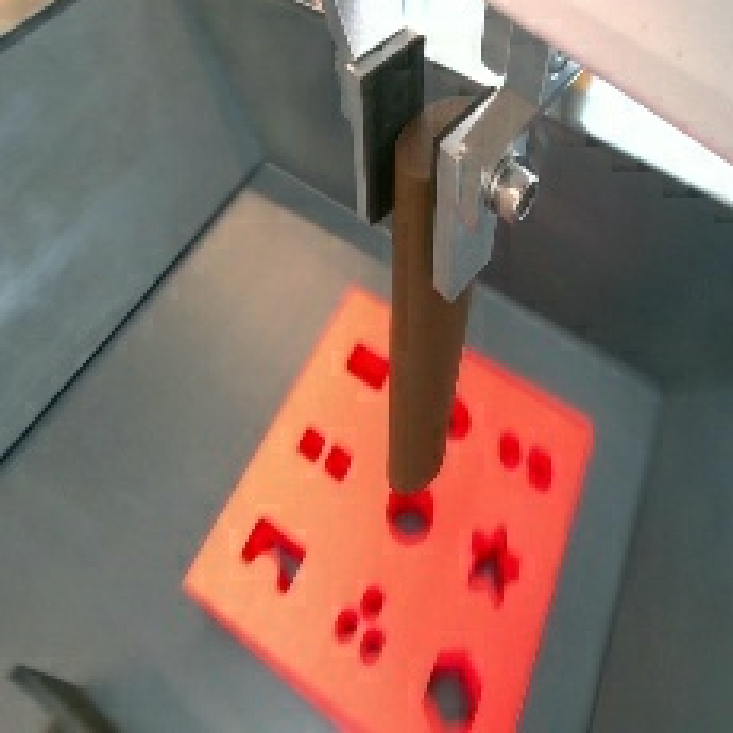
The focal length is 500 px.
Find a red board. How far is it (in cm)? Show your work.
Pixel: (428, 610)
Edges: (256, 456), (546, 616)
Size in the image = √((546 - 256)² + (616 - 456)²) = 331 px
Real size ≈ 22.9 cm
Distance from the camera = focal length · real size / size in the image = 500 · 22.9 / 331 = 34.6 cm
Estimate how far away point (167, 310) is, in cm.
50.8
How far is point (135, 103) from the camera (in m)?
0.51
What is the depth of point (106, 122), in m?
0.49
